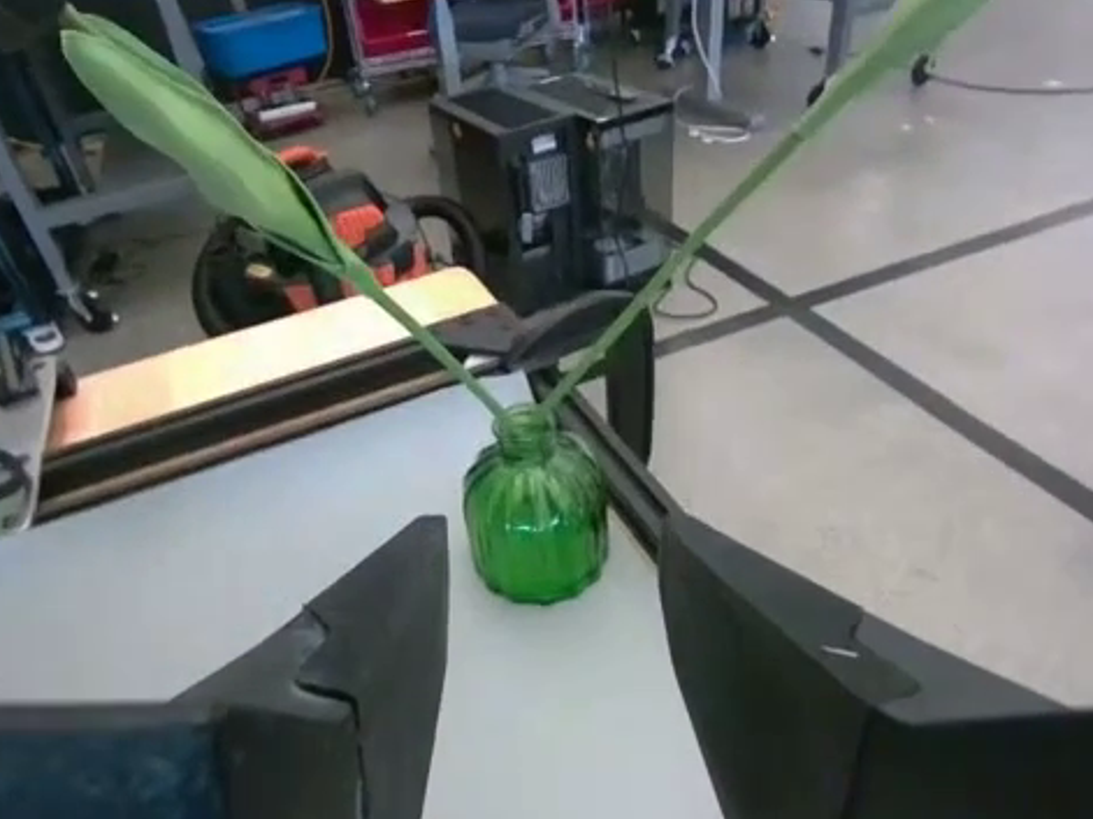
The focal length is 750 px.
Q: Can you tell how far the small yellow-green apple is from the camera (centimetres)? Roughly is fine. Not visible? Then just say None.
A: None
